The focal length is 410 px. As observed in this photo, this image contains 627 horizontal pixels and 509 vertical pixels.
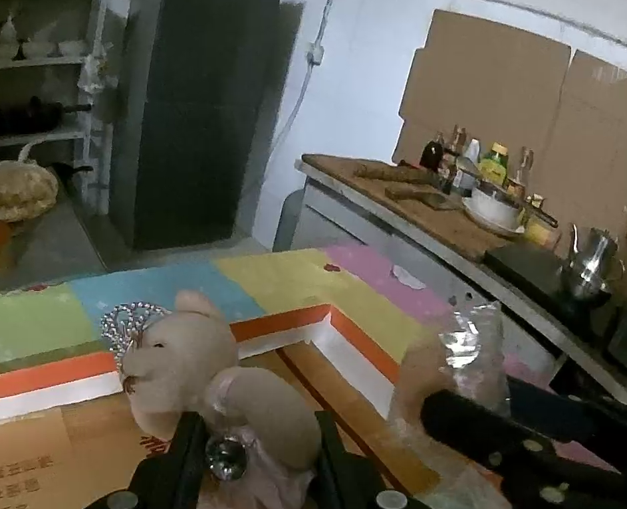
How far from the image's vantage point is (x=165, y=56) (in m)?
1.462

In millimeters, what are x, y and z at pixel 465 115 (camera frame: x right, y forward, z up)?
(542, 1317, 501)

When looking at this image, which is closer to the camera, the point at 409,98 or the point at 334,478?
the point at 334,478

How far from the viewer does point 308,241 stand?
3.998 feet

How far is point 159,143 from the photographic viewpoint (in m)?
1.655

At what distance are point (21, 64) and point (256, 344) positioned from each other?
1689mm

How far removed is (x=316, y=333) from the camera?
0.952 feet

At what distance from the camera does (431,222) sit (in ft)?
2.987

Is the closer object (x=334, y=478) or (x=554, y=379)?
(x=334, y=478)

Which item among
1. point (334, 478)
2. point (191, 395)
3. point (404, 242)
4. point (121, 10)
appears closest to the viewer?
point (334, 478)

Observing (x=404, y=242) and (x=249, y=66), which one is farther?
(x=249, y=66)

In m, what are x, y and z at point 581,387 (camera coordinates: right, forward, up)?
(0.566, 0.680, -0.243)

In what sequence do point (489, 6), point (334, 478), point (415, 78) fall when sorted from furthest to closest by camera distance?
point (415, 78), point (489, 6), point (334, 478)

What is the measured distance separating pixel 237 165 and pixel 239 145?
113 millimetres

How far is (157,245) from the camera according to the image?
76.11 inches

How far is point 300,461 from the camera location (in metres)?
0.091

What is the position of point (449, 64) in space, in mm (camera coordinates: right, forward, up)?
(510, 1325, 706)

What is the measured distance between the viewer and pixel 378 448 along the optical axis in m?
0.220

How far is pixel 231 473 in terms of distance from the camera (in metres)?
0.089

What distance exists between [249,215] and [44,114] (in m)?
1.249

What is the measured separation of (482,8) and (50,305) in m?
1.564

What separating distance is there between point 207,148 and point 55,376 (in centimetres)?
181.5

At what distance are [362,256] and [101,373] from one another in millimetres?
339
